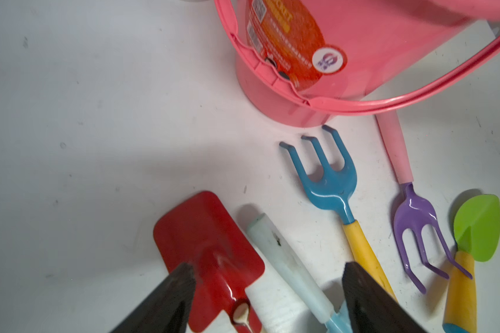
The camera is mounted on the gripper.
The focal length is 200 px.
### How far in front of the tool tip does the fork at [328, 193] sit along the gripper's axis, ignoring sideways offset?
I'd say 112 millimeters.

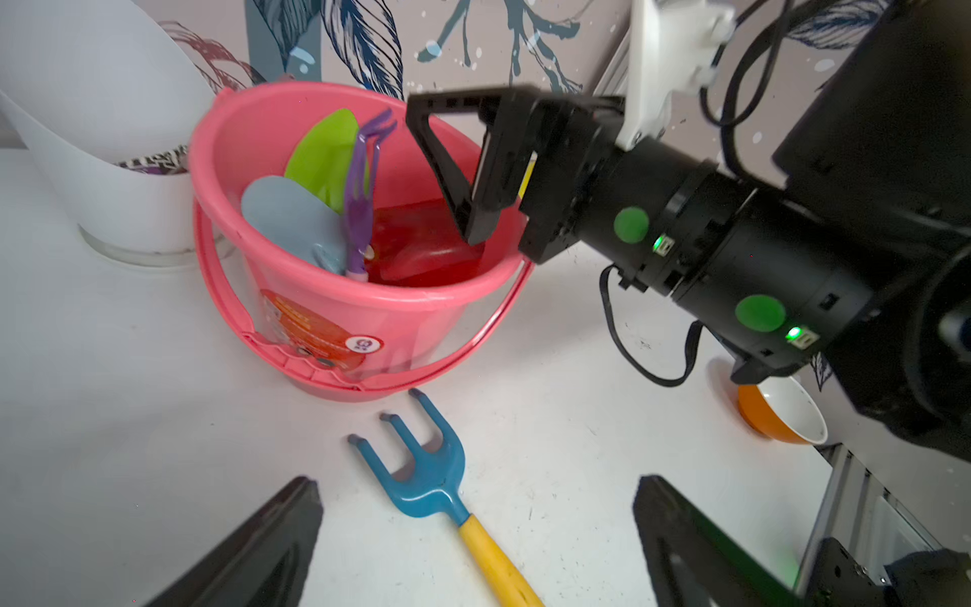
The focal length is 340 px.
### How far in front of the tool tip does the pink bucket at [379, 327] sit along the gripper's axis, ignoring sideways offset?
I'd say 110 millimeters.

